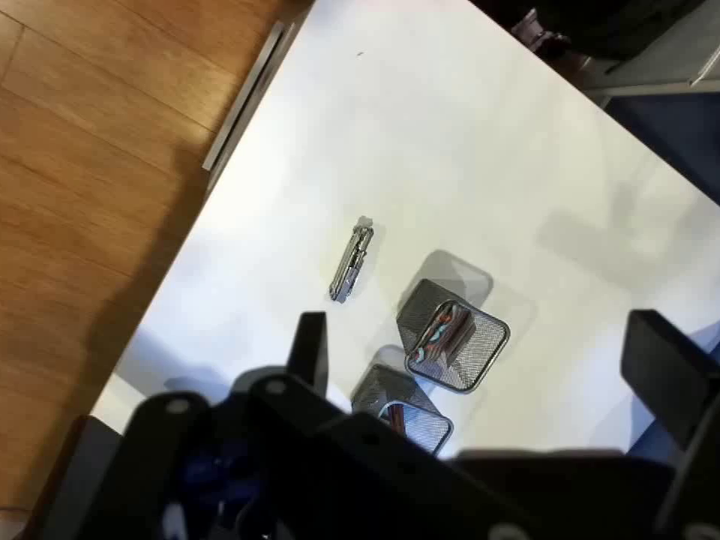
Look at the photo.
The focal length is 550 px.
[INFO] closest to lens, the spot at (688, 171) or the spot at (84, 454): The spot at (84, 454).
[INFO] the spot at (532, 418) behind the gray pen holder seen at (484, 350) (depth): 20cm.
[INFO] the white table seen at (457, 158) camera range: 64cm.
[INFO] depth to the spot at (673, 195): 71cm.
